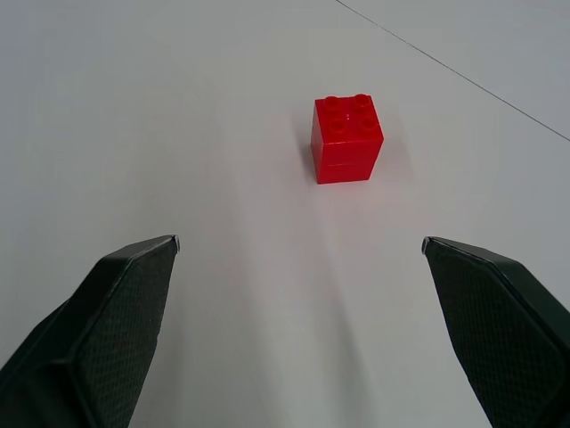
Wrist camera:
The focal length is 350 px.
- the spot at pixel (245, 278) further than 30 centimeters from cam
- No
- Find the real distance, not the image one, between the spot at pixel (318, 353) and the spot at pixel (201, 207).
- 10.1 centimeters
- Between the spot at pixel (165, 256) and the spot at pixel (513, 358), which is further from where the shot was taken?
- The spot at pixel (165, 256)
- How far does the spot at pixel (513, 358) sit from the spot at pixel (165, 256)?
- 7.9 centimeters
